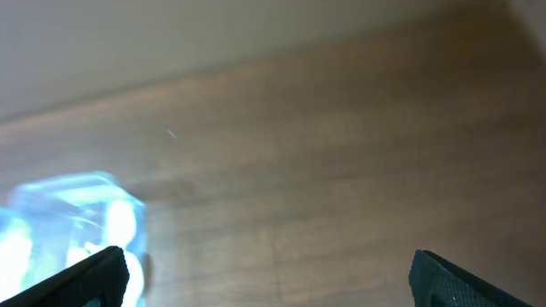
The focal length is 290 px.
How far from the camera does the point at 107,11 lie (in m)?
0.38

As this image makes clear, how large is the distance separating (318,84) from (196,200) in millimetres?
272

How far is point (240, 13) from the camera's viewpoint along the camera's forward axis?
0.43 metres

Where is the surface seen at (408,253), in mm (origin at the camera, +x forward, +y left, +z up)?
(380, -176, -130)

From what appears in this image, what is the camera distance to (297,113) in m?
0.48

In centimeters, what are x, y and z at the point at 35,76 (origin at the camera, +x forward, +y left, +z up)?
(45.0, 37.3, 12.1)

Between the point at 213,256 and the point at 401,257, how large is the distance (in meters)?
0.25

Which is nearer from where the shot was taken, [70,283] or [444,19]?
[70,283]

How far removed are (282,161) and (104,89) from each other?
1.131 ft

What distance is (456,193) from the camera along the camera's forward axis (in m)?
0.40

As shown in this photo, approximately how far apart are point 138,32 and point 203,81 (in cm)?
13.2

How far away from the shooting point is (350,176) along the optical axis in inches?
16.82

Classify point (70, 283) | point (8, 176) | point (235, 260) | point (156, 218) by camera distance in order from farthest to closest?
point (8, 176), point (156, 218), point (235, 260), point (70, 283)

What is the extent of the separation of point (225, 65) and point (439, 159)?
14.87 inches

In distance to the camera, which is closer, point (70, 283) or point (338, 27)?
point (70, 283)

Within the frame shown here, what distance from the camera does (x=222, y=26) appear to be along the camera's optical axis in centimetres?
44.1

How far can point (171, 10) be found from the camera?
0.40m

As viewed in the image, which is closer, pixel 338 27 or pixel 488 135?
pixel 488 135

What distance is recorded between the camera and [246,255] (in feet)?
1.30

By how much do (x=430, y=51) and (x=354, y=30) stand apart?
0.13 m

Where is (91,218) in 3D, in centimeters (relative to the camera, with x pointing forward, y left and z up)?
(43.3, 27.4, -9.9)

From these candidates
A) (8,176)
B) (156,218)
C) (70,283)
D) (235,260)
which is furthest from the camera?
(8,176)

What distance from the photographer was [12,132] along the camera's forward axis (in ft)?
1.69
